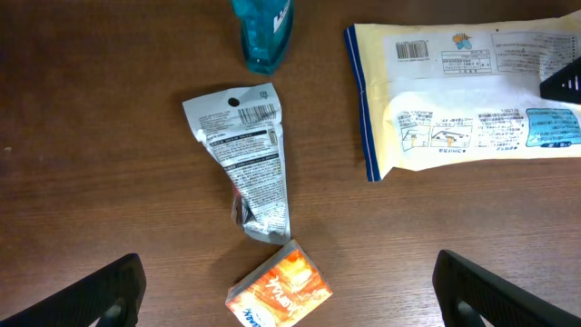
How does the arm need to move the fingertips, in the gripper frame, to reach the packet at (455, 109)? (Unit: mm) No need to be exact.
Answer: right 135 millimeters / up 7 millimeters / forward 165 millimeters
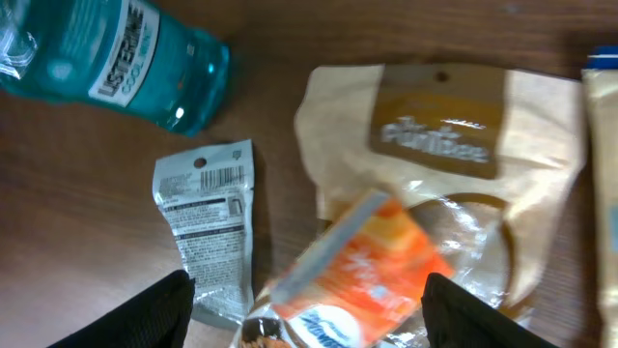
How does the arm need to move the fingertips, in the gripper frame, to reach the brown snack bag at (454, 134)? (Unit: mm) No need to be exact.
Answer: right 78 millimeters / up 21 millimeters / forward 87 millimeters
